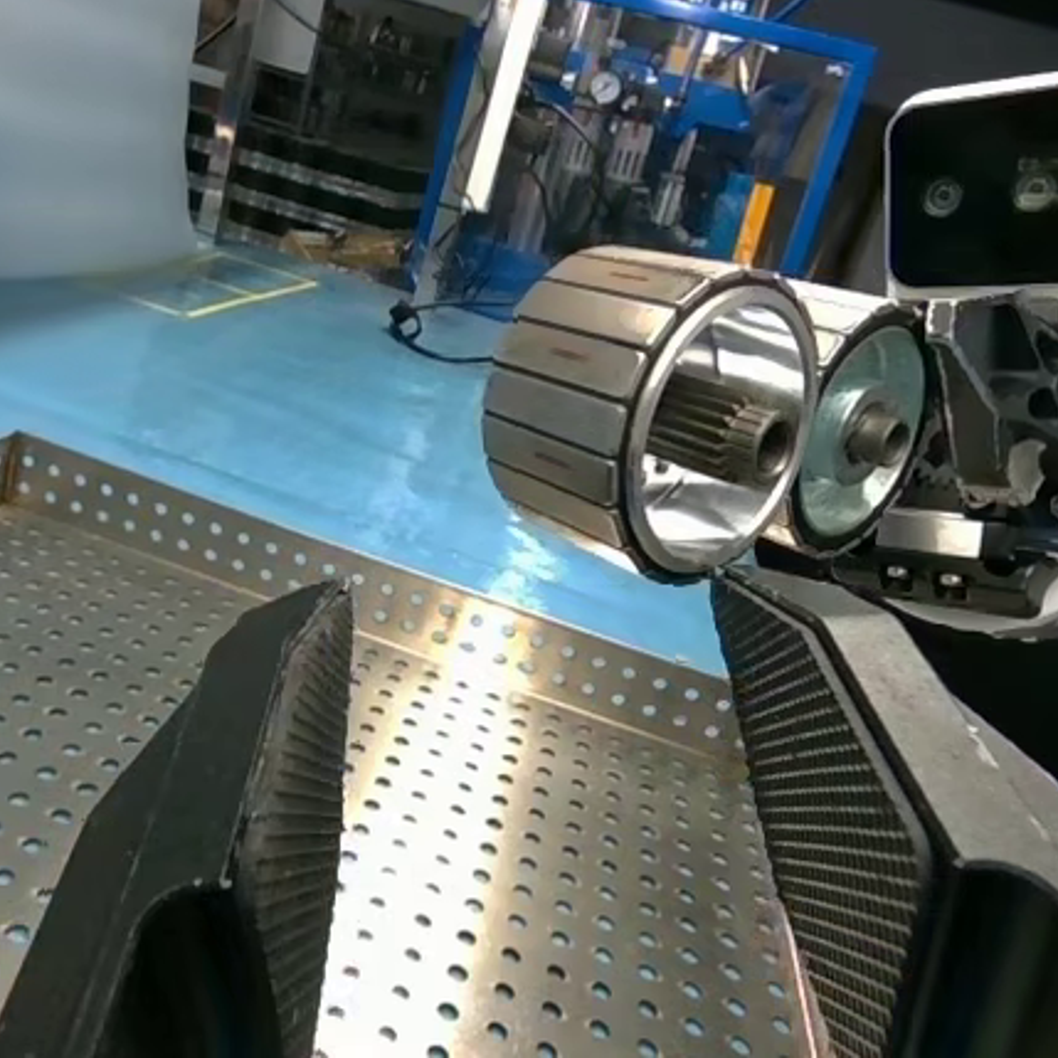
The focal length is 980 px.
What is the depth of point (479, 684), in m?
0.453
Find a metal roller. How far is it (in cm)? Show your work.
Pixel: (649, 398)
Opposite edges: (605, 554), (692, 259)
Size in pixels = sqrt((692 - 605)**2 + (554 - 259)**2) = 308 px
Physical size ~ 4.8 cm
Depth = focal length * physical size / size in pixels = 980 * 4.8 / 308 = 15.3 cm
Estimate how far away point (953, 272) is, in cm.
20.0
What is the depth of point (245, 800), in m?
0.068
